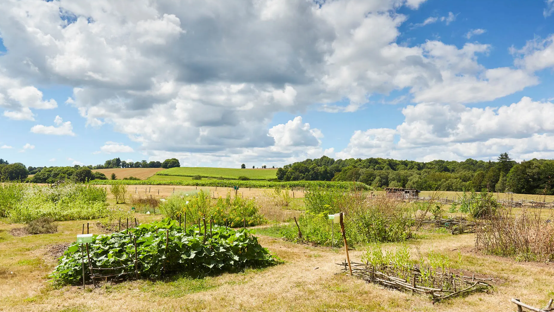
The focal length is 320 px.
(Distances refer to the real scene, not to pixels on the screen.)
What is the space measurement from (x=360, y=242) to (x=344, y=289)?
4599mm

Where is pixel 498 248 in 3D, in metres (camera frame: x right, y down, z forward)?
(6.01, 2.52, 8.54)

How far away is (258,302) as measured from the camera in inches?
215

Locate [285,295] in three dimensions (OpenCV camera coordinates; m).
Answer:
(0.15, 2.55, 5.79)

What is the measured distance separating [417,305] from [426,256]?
360 cm

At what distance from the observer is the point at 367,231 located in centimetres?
1091

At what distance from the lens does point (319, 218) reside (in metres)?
12.7

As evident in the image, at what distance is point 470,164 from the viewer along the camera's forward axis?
239 ft

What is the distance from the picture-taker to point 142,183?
5136 cm

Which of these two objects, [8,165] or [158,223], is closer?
[158,223]

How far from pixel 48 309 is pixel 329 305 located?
15.1 feet

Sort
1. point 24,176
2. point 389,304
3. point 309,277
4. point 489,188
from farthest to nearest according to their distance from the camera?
point 24,176, point 489,188, point 309,277, point 389,304

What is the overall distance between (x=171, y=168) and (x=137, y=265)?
72872mm

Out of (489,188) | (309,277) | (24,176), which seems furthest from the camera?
(24,176)

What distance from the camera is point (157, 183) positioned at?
5194 centimetres

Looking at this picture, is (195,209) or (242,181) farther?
(242,181)

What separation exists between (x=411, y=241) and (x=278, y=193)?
42.2 feet

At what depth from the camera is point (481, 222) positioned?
400 inches

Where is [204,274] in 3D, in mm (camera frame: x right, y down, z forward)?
(-1596, 2597, 6959)

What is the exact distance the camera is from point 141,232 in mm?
7464

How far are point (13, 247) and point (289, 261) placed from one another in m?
8.37

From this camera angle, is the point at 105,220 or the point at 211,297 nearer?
the point at 211,297

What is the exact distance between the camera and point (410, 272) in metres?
6.17
